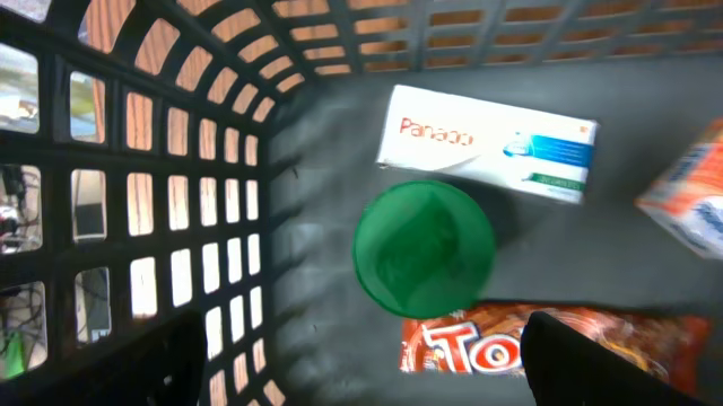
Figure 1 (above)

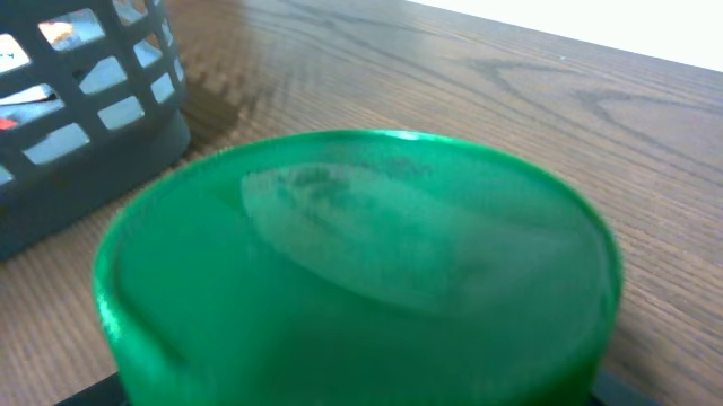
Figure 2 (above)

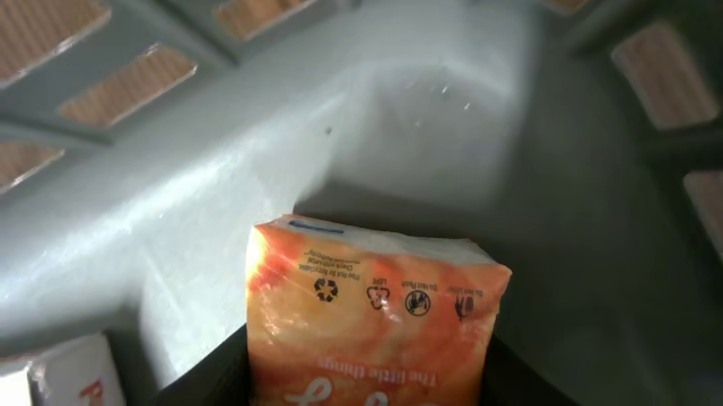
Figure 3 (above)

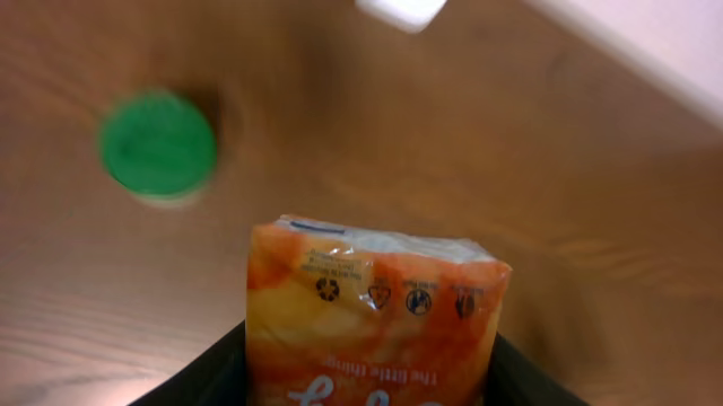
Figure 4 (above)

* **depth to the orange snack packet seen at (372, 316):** 2.6 inches.
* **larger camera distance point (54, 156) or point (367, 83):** Point (367, 83).
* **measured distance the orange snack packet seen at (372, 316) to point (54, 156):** 12.2 inches.
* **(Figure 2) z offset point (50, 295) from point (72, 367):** 1.0 inches.
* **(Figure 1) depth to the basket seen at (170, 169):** 6.4 inches.
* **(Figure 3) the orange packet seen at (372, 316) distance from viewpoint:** 2.4 inches.
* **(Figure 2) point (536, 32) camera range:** 13.6 inches.
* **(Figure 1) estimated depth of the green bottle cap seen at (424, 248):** 6.4 inches.
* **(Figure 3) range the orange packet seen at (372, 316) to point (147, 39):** 2.5 inches.
